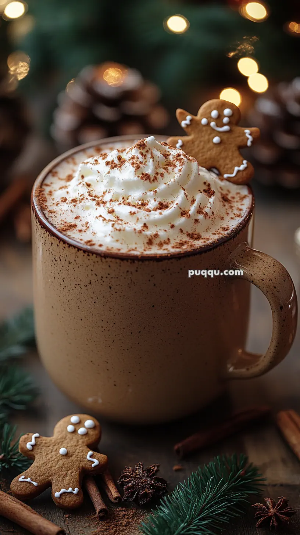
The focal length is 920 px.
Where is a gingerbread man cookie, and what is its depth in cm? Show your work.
Pixel: (60, 461)
Endpoints: (25, 498), (97, 422)
Size in pixels = √((97 − 25)² + (498 − 422)²) = 105 px
True size ≈ 4.2 cm
Depth = focal length × true size ÷ size in pixels = 920 × 4.2 ÷ 105 = 36.8 cm
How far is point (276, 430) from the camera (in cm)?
40.3
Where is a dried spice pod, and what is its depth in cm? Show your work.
Pixel: (142, 483)
Endpoints: (118, 479), (166, 488)
Size in pixels = √((166 − 118)² + (488 − 479)²) = 49 px
True size ≈ 2.0 cm
Depth = focal length × true size ÷ size in pixels = 920 × 2.0 ÷ 49 = 37.6 cm
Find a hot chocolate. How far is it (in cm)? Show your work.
Pixel: (147, 293)
Endpoints: (94, 143), (197, 408)
Size in pixels = √((197 − 94)² + (408 − 143)²) = 284 px
True size ≈ 11.3 cm
Depth = focal length × true size ÷ size in pixels = 920 × 11.3 ÷ 284 = 36.6 cm
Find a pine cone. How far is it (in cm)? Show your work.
Pixel: (106, 106)
Endpoints: (54, 117), (159, 96)
Size in pixels = √((159 − 54)² + (117 − 96)²) = 107 px
True size ≈ 6.9 cm
Depth = focal length × true size ÷ size in pixels = 920 × 6.9 ÷ 107 = 59.3 cm
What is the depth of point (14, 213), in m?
0.538
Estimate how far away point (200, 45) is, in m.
0.534
